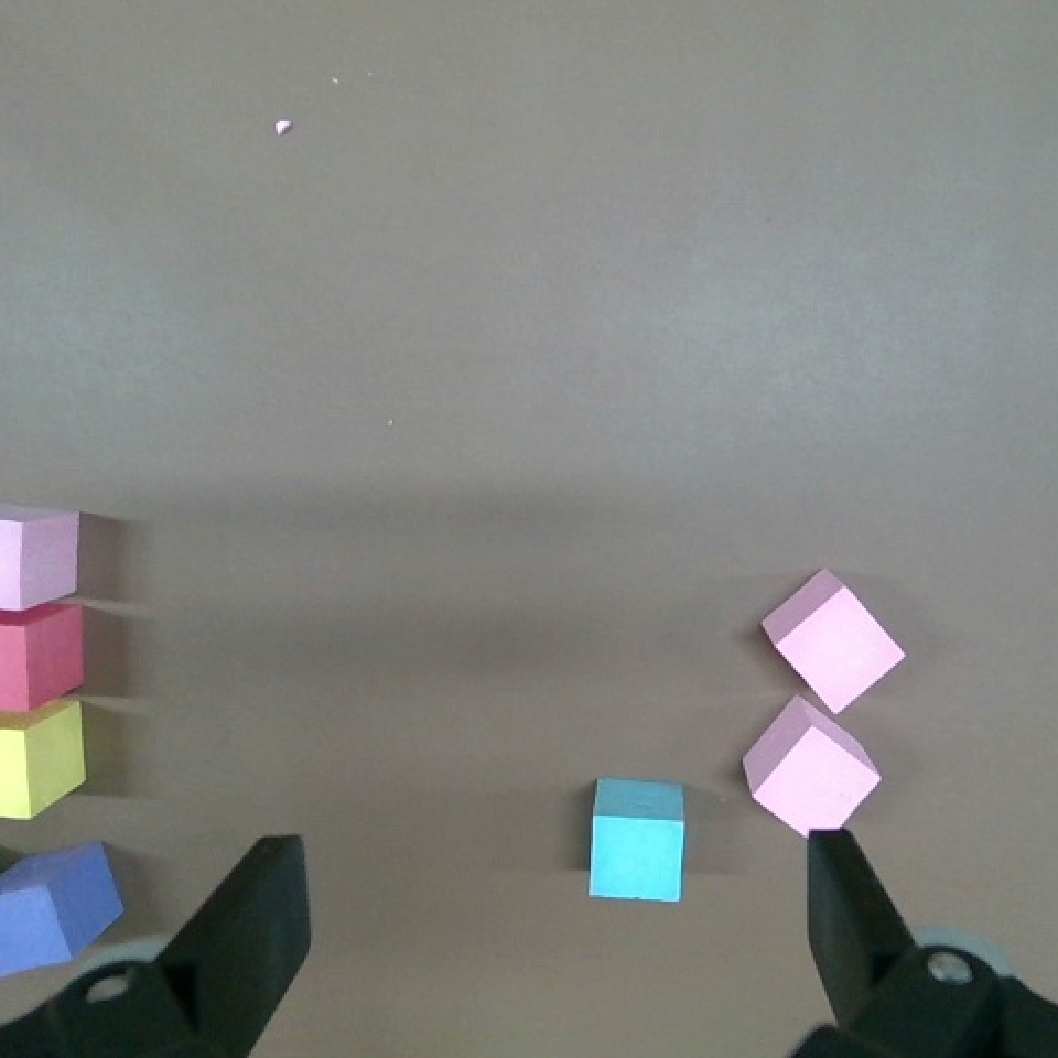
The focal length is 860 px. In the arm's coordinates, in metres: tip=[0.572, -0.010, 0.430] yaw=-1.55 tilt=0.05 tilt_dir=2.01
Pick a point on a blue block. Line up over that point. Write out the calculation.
Blue block: pixel (638, 821)
Going straight down, the gripper lands at: (624, 533)
Offset right in the image ≈ 0.010 m
Offset up in the image ≈ -0.185 m
Image right, in the arm's axes = (cos(yaw), sin(yaw)) = (cos(-1.55), sin(-1.55)) = (0.021, -1.000)
Image up, in the arm's axes = (-sin(yaw), cos(yaw)) = (1.000, 0.021)
Move = offset right · image right + offset up · image up = 0.010 · (0.021, -1.000) + (-0.185) · (1.000, 0.021) = (-0.185, -0.014) m
Goal = tip + move = (0.572, -0.010) + (-0.185, -0.014) = (0.387, -0.024) m
Distance to move = √((-0.185)² + (-0.014)²) = 0.186 m
Lined up before the move (within 0.02 m)? 0.186 ≥ 0.02, so no
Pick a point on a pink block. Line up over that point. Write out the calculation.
Pink block: pixel (823, 629)
Going straight down, the gripper lands at: (624, 533)
Offset right in the image ≈ 0.127 m
Offset up in the image ≈ -0.054 m
Image right, in the arm's axes = (cos(yaw), sin(yaw)) = (cos(-1.55), sin(-1.55)) = (0.021, -1.000)
Image up, in the arm's axes = (-sin(yaw), cos(yaw)) = (1.000, 0.021)
Move = offset right · image right + offset up · image up = 0.127 · (0.021, -1.000) + (-0.054) · (1.000, 0.021) = (-0.051, -0.128) m
Goal = tip + move = (0.572, -0.010) + (-0.051, -0.128) = (0.521, -0.138) m
Distance to move = √((-0.051)² + (-0.128)²) = 0.138 m
Lined up before the move (within 0.02 m)? 0.138 ≥ 0.02, so no
